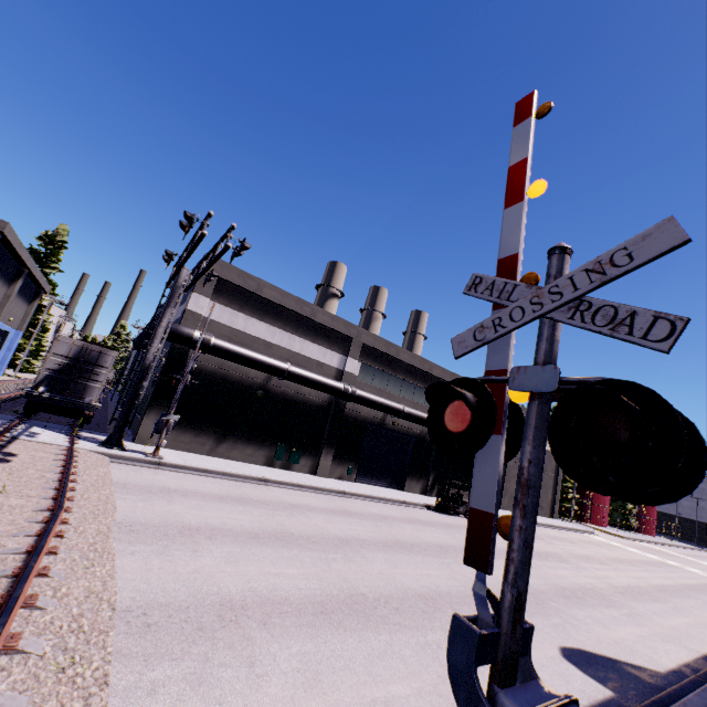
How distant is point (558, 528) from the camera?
33.9 m

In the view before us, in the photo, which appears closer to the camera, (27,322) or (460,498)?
(460,498)

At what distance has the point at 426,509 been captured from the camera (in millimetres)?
23750

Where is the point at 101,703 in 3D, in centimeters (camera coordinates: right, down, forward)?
(-260, 360, 363)

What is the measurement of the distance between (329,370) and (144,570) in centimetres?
1874

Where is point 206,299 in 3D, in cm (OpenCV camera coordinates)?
(-842, -306, 2017)

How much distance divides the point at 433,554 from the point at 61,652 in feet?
38.4

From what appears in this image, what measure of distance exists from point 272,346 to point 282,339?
2.67ft

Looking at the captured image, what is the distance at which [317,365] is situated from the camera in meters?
24.4

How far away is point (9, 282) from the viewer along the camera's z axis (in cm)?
3033

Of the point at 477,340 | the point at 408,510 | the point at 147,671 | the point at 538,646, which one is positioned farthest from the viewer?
the point at 408,510

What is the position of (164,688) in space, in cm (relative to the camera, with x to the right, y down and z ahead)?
(-219, 388, 409)

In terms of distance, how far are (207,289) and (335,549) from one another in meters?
15.6

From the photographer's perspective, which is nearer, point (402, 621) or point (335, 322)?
point (402, 621)

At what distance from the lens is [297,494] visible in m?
17.4

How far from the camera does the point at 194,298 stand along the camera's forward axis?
19844 millimetres

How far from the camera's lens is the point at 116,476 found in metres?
12.2

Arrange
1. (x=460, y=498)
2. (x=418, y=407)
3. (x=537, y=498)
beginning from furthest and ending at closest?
1. (x=418, y=407)
2. (x=460, y=498)
3. (x=537, y=498)

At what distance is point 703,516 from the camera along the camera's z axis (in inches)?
3130

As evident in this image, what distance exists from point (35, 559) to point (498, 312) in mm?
7309

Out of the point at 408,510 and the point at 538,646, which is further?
the point at 408,510

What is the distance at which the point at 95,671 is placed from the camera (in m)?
4.00

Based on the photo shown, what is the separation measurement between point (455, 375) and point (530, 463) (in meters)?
30.5
